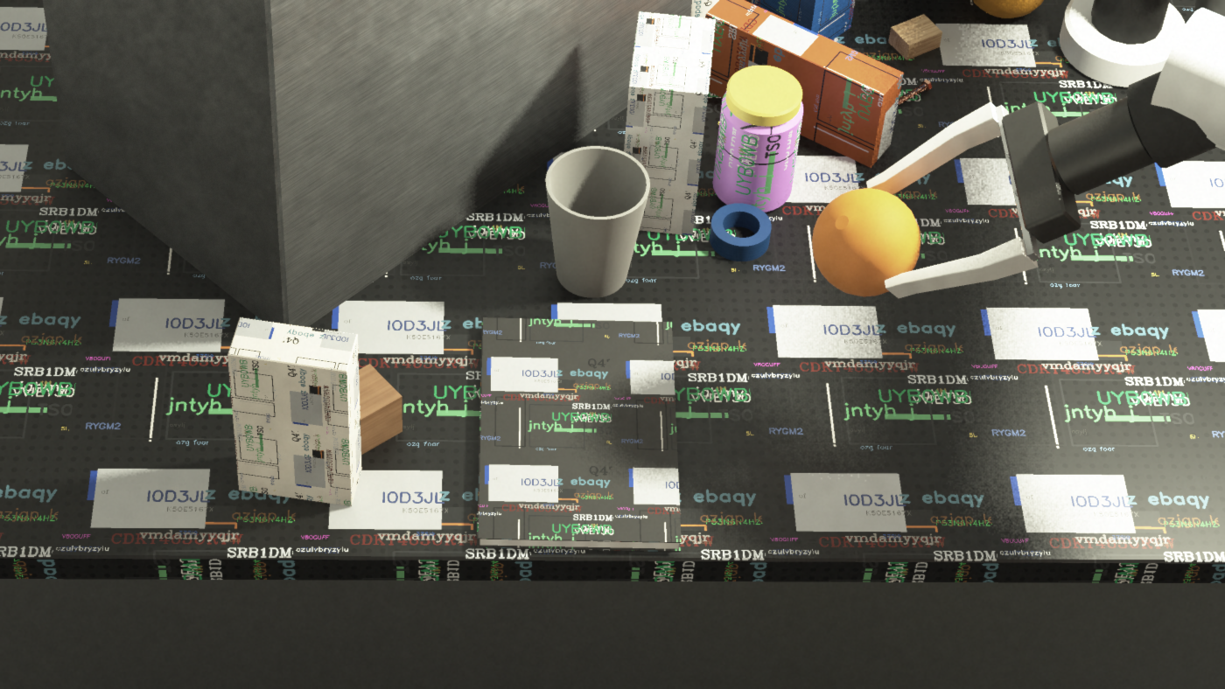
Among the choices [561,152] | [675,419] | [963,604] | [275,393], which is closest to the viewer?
[275,393]

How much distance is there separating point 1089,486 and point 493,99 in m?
0.585

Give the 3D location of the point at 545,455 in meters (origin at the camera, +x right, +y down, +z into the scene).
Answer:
(-0.053, 0.088, 2.061)

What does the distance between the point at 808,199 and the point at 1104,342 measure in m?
0.290

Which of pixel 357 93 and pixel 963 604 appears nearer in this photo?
pixel 357 93

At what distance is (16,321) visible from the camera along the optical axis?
84.32 inches

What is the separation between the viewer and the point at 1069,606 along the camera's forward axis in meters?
2.939

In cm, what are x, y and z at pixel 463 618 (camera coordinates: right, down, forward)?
(-16.5, 30.4, 288.2)

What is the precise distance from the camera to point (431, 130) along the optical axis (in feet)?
6.991

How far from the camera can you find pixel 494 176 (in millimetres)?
2246

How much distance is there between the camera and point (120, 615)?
286.1 cm

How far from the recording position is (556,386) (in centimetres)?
211.0

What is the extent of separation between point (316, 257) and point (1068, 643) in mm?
1167

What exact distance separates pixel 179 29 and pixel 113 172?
0.843 ft

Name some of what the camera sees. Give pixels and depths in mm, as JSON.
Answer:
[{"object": "book", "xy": [577, 435], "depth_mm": 2076}]

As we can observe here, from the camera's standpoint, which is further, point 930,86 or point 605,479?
point 930,86

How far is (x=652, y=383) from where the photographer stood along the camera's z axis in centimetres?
211.8

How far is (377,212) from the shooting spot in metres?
2.137
